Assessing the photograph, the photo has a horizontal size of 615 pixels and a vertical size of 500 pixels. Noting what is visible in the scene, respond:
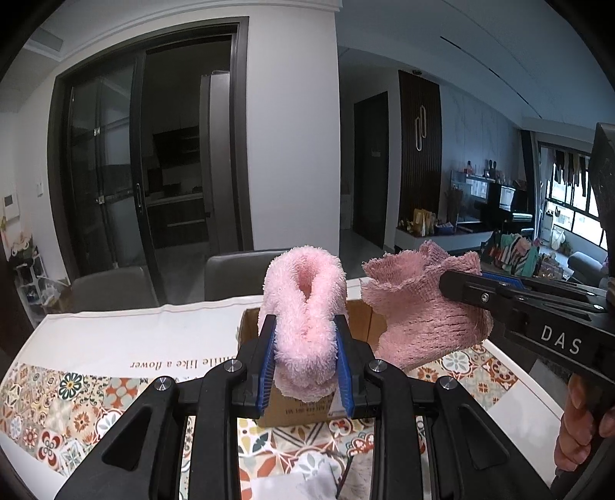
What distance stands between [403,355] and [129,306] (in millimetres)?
811

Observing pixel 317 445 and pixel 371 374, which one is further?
pixel 317 445

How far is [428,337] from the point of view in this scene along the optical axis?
133 mm

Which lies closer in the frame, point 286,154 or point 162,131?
point 286,154

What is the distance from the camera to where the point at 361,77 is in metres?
2.50

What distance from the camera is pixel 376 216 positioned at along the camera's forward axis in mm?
3104

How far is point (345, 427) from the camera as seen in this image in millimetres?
314

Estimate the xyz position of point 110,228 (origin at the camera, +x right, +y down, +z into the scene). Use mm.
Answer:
(-1387, -235, 1256)

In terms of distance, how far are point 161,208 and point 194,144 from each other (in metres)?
1.03

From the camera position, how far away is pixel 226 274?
0.71 m

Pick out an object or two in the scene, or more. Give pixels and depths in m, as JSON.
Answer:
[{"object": "fluffy pink sock", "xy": [304, 308], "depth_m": 0.114}]

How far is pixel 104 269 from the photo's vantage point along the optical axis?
4.355 ft

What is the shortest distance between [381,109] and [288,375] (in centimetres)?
322.8

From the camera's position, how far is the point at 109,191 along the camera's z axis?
3.802ft

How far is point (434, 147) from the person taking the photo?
231.3 centimetres

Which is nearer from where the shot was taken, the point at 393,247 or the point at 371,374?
the point at 371,374

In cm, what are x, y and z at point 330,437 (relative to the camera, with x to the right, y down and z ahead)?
(4.1, 27.9, 29.7)

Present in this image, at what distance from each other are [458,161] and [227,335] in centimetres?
336.5
